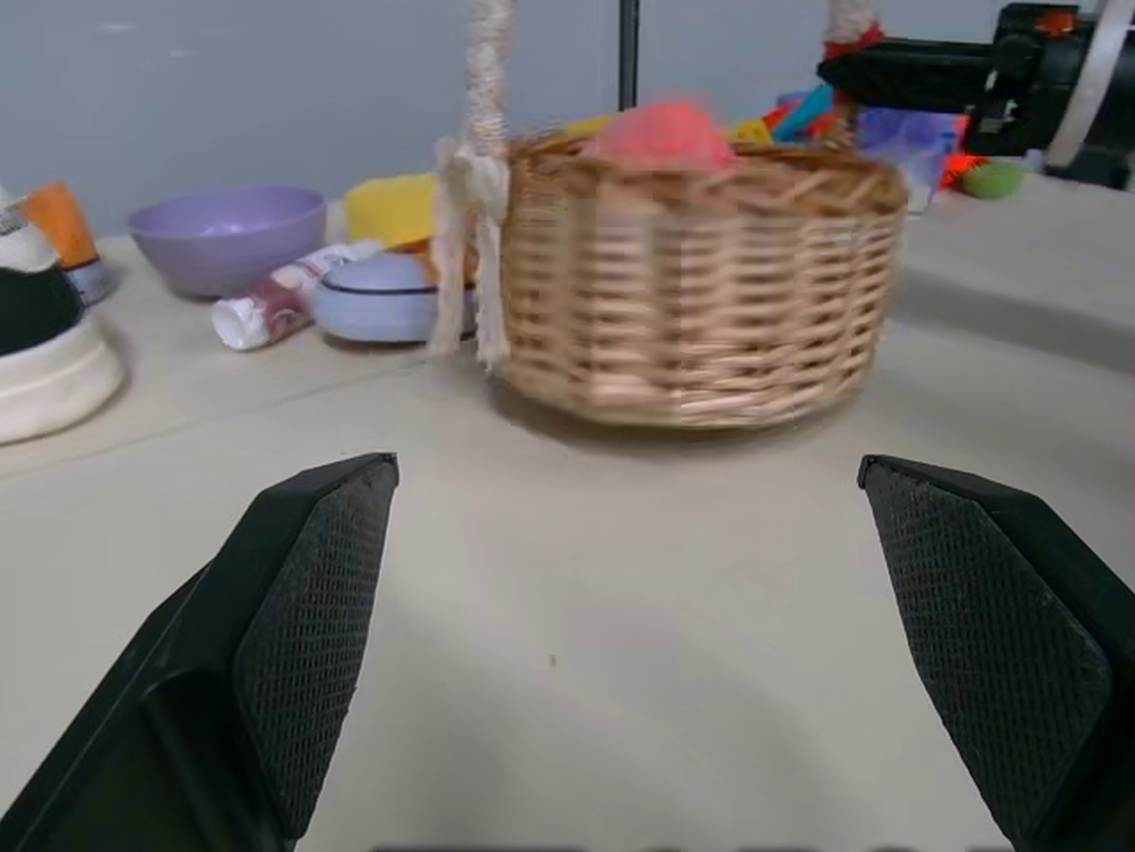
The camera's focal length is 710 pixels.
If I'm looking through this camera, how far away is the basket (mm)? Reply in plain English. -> The distance between the lens and the basket is 234 millimetres.
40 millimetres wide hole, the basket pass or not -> nope
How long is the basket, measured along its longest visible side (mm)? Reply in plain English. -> The maximum extent of the basket is roughly 150 millimetres.
